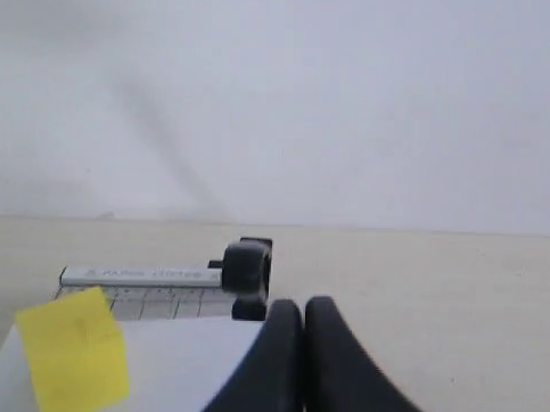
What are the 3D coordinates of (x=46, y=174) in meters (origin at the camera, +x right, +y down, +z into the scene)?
(-0.264, -0.037, 0.666)

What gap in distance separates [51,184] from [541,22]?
1.837 feet

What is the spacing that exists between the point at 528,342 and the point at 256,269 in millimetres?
368

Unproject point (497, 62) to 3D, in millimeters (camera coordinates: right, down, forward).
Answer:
(225, -146, 558)

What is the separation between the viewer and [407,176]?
641mm

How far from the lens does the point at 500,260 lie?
0.637 meters

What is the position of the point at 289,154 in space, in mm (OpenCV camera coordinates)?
(17, -59, 633)

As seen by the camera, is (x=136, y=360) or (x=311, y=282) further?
(x=311, y=282)

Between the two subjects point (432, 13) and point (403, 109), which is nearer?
point (432, 13)

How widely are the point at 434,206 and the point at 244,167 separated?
0.230m

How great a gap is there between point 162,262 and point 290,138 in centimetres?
19.8

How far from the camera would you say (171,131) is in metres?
0.624

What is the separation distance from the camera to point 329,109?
59.8cm

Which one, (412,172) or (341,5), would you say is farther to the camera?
(412,172)

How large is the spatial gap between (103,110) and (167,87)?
7.9cm

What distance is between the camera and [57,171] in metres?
0.662

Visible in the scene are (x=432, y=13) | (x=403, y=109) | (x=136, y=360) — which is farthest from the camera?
(x=403, y=109)

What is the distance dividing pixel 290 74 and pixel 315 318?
499mm

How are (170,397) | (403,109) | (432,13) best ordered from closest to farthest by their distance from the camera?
(170,397), (432,13), (403,109)

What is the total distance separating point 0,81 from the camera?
60.1 centimetres

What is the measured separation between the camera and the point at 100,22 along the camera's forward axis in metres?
0.558

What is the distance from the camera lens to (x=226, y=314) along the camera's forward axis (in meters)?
0.508

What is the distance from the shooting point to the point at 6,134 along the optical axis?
63.8 centimetres
